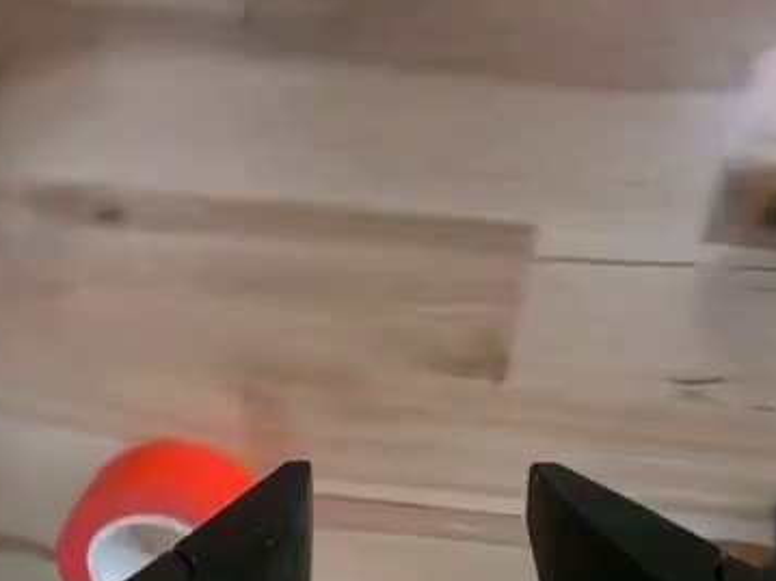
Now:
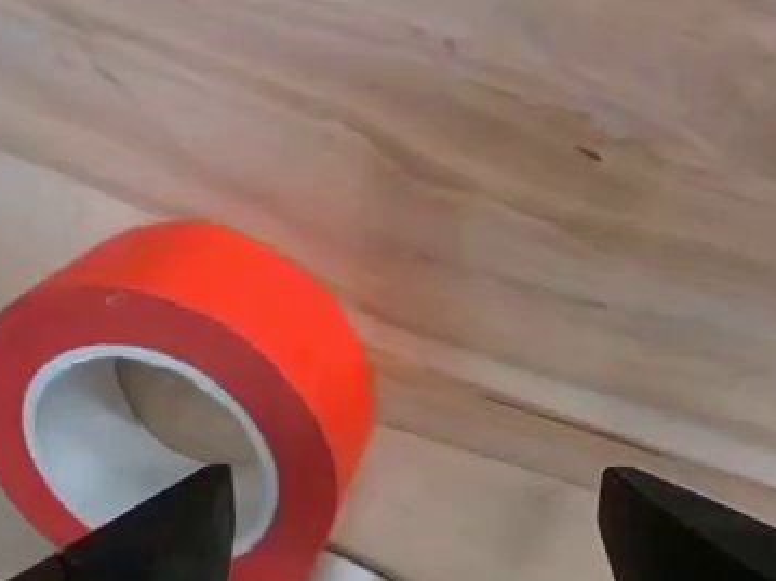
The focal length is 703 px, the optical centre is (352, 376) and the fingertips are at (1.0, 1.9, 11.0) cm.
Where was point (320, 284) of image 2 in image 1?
[228, 457]
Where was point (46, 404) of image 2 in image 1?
[94, 557]
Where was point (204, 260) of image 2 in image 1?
[169, 460]
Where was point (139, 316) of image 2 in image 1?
[143, 498]
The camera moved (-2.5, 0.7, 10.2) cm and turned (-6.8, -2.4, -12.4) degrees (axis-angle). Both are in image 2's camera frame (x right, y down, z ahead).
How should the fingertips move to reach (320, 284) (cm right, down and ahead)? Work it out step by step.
In image 1: (228, 457)
Lens distortion: small
Without the rotation = (228, 457) rotated by (6.8, 2.4, 12.4) degrees = (253, 349)
Disparity in x = 253 - 320 = -67 px
Pixels from centre = 253 - 352 = -99 px
Depth = (focal length * move right - pixels from centre * move ahead) / disparity = (703 * (-2.5) - (-99) * 10.2) / (-67) = (-1757.5 - (-1009.8)) / (-67) = -747.7 / (-67) = 11.2 cm
Right of the camera = (x - centre x) * depth / focal length = (320 - 352) * 11.2 / 703 = -0.5 cm
Down from the camera = (y - centre y) * depth / focal length = (284 - 376) * 11.2 / 703 = -1.5 cm
Offset = (right, down, depth) - fingertips = (-0.5, -1.5, 11.2) - (1.0, 1.9, 11.0) = (-1.5, -3.4, 0.2) cm
Is that point where the fingertips would close? no
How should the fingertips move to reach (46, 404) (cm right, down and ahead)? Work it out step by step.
In image 1: (94, 557)
Lens distortion: small
Without the rotation = (94, 557) rotated by (6.8, 2.4, 12.4) degrees = (108, 415)
Disparity in x = 108 - 46 = 62 px
Pixels from centre = 108 - 352 = -244 px
Depth = (focal length * move right - pixels from centre * move ahead) / disparity = (703 * (-2.5) - (-244) * 10.2) / 62 = (-1757.5 - (-2488.8)) / 62 = 731.3 / 62 = 11.8 cm
Right of the camera = (x - centre x) * depth / focal length = (46 - 352) * 11.8 / 703 = -5.1 cm
Down from the camera = (y - centre y) * depth / focal length = (404 - 376) * 11.8 / 703 = 0.5 cm
Offset = (right, down, depth) - fingertips = (-5.1, 0.5, 11.8) - (1.0, 1.9, 11.0) = (-6.1, -1.4, 0.8) cm
Is that point where the fingertips would close? no
